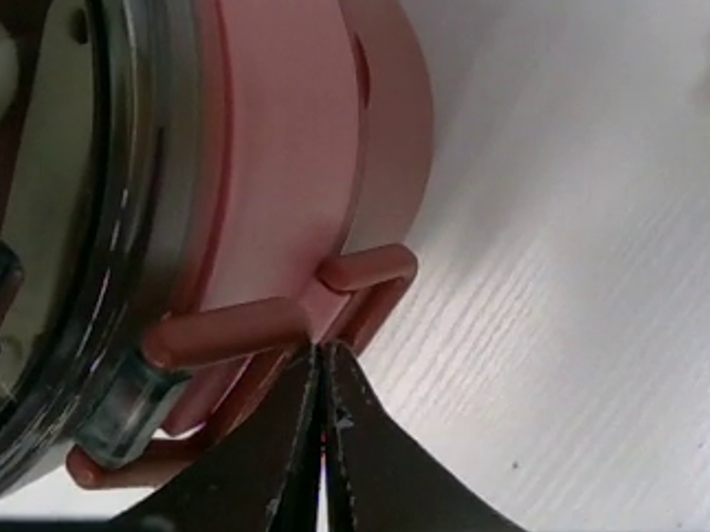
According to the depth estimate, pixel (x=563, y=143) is 27 centimetres from the camera.
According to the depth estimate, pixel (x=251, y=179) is 14 centimetres from the camera.
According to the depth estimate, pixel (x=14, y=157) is 14 centimetres from the camera.
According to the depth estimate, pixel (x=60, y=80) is 14 centimetres from the camera.
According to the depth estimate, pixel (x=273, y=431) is 10 centimetres from the camera.
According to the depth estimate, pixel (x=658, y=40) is 26 centimetres from the camera.
